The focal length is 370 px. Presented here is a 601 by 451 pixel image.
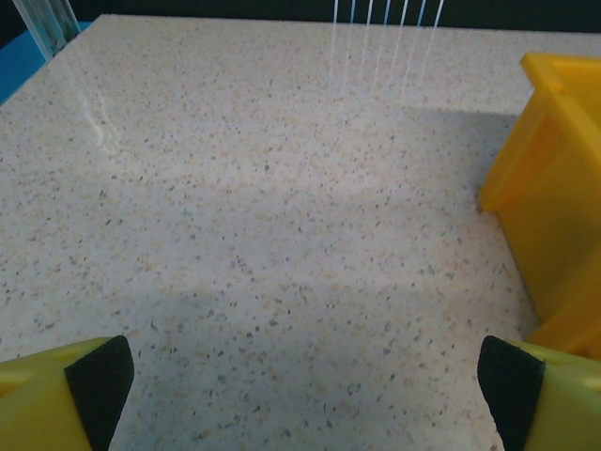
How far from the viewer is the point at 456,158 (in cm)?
25.1

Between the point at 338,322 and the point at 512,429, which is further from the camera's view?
the point at 338,322

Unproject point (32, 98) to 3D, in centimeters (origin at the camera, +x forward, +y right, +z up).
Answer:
(29.8, -22.1, 10.5)

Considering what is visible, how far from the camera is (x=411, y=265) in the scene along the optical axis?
0.193m

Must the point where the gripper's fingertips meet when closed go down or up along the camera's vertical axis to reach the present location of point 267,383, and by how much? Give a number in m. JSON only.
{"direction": "down", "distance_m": 0.033}

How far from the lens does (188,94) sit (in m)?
0.303

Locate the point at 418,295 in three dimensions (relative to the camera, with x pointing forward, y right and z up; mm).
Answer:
(181, 59, -35)

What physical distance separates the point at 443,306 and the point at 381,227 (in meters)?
0.055

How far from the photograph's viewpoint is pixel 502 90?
0.312 metres

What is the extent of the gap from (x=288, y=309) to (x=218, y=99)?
19.9 cm

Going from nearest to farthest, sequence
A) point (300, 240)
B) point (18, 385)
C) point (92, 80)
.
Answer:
point (18, 385) < point (300, 240) < point (92, 80)

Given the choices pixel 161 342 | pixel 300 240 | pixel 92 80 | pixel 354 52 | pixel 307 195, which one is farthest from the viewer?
pixel 354 52

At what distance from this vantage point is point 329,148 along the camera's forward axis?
0.257m

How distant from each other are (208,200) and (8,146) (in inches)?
6.29

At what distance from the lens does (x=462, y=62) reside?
34.6 centimetres

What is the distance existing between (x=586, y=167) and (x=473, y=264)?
7.1 centimetres

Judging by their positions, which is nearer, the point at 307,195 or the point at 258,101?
the point at 307,195

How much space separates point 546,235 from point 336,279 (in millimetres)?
100

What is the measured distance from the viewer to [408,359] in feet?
0.528

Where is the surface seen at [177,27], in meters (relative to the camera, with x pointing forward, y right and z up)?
(0.393, -0.133, 0.214)

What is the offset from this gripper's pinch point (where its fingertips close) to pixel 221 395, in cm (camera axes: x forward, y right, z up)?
(5.7, -3.4, -3.6)

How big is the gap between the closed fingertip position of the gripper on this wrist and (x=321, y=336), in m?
0.076

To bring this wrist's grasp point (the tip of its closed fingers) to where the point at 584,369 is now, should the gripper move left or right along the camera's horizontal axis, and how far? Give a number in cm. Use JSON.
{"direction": "right", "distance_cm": 5.6}

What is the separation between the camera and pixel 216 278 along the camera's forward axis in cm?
18.7

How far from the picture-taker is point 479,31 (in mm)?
394

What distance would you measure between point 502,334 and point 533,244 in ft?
0.153

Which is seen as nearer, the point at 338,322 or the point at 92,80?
the point at 338,322
